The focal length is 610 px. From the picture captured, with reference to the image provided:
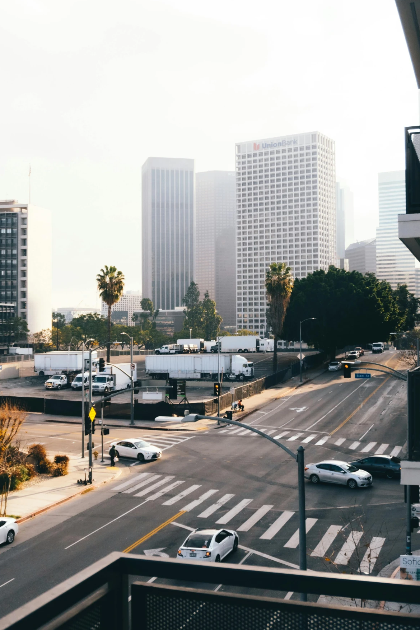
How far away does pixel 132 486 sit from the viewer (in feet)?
122

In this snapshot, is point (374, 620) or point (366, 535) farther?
point (366, 535)

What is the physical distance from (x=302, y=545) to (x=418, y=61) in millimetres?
13396

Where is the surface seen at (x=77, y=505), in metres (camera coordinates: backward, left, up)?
(-33.97, 7.41, -10.67)

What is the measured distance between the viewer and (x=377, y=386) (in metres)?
73.2

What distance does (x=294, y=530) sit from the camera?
2829 centimetres

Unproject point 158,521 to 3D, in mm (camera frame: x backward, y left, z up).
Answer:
(-29690, 2538, -10120)

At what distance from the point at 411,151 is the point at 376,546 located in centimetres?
2036

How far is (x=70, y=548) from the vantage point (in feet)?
86.6

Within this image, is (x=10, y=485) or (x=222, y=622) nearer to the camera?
(x=222, y=622)

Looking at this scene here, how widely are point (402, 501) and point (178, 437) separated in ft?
79.9

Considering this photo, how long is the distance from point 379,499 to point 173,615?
110 ft

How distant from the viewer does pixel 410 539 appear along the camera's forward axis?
23907 mm

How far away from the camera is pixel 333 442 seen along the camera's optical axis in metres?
48.7

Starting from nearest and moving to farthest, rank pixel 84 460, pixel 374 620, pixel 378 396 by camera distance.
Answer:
pixel 374 620 < pixel 84 460 < pixel 378 396

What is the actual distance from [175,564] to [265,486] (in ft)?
114

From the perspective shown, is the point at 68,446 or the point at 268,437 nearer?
the point at 268,437

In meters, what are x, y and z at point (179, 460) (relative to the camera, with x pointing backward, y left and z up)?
(-44.11, 2.23, -10.57)

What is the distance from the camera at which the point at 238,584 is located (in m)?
2.76

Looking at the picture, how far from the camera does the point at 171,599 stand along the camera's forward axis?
3075 millimetres

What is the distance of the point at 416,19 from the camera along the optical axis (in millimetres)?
10363

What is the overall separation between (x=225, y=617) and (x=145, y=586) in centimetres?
43

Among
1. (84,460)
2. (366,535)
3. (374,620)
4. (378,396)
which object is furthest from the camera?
(378,396)
